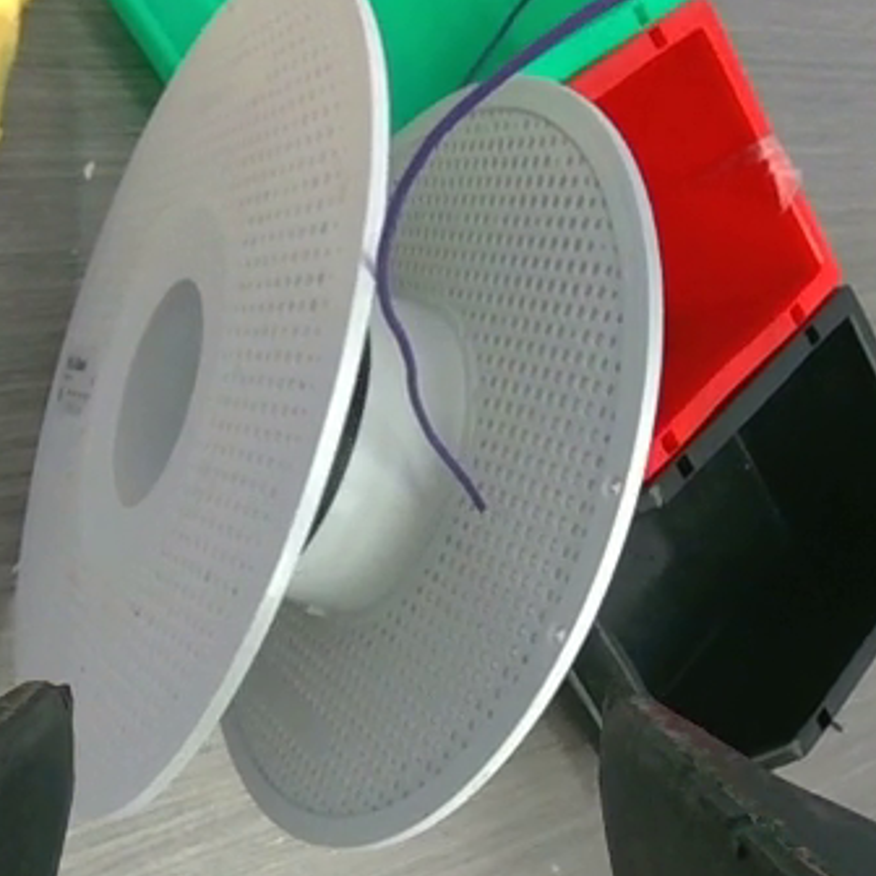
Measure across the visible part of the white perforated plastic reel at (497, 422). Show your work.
Real size ≈ 16.9 cm
Edges: (348, 845), (604, 120)
Size in pixels = √((604 - 348)² + (845 - 120)²) = 769 px
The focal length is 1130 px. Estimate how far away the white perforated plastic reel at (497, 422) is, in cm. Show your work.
Depth = focal length · real size / size in pixels = 1130 · 16.9 / 769 = 24.8 cm
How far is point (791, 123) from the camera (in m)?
0.547
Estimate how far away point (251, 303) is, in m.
0.217
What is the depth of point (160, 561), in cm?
23.0
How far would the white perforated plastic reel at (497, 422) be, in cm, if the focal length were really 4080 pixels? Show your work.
Depth = focal length · real size / size in pixels = 4080 · 16.9 / 769 = 89.7 cm
